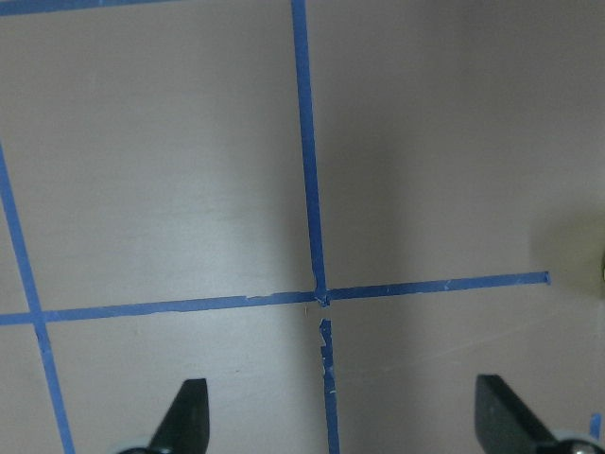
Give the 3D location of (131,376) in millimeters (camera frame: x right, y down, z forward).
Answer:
(-151, 129, 383)

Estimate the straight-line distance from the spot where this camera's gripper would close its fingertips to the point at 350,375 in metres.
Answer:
0.239

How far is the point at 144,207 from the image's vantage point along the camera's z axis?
349 millimetres

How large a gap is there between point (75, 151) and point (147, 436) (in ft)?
0.843

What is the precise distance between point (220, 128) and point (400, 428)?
30.7 centimetres

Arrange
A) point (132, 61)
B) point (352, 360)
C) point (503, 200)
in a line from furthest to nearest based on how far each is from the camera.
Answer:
point (352, 360)
point (503, 200)
point (132, 61)

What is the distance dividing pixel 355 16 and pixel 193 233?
0.207 meters

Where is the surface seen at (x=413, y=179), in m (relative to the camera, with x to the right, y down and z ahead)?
(0.086, -0.039, 0.348)

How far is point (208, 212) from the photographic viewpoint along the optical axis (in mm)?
351

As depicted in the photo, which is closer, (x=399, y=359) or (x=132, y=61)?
(x=132, y=61)

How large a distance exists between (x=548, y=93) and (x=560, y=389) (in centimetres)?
25.9

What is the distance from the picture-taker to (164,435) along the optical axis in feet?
0.368

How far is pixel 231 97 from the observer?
0.332m

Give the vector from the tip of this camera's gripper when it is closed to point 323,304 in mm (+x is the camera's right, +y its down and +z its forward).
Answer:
(3, 6, 211)

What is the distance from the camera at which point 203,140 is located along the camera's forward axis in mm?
339

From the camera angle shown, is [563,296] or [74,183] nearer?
[74,183]

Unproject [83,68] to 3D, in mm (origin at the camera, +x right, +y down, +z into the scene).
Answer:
(-164, -119, 325)

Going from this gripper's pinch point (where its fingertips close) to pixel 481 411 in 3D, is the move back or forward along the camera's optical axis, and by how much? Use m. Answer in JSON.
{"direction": "back", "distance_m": 0.021}

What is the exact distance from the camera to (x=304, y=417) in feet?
1.296

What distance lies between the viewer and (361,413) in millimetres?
395

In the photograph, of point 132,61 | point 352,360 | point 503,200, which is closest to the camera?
point 132,61

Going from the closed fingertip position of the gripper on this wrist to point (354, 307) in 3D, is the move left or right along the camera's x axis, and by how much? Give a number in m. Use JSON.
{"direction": "right", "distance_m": 0.029}

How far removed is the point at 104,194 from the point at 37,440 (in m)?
0.240

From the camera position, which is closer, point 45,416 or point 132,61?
point 132,61

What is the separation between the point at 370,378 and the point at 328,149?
0.203 metres

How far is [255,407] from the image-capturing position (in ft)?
1.285

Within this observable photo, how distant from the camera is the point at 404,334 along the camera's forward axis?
0.378 m
